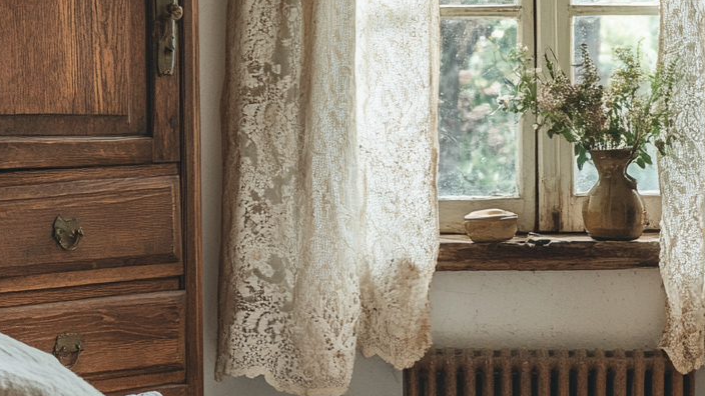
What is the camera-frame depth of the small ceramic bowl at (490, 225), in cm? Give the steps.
Edge pixels: (464, 227), (517, 221)
Real size across the line of sight ≈ 13.3 cm
Size in the image = √((517 - 464)² + (227 - 221)²) = 53 px
Focal length ≈ 1100 px
Depth = focal length × real size / size in the image = 1100 × 13.3 / 53 = 276.0 cm
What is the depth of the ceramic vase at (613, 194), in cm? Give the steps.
Edge pixels: (613, 148), (613, 240)
Real size across the line of sight ≈ 23.0 cm
Size in the image = 240 - 148 = 92 px
Depth = focal length × real size / size in the image = 1100 × 23.0 / 92 = 275.0 cm
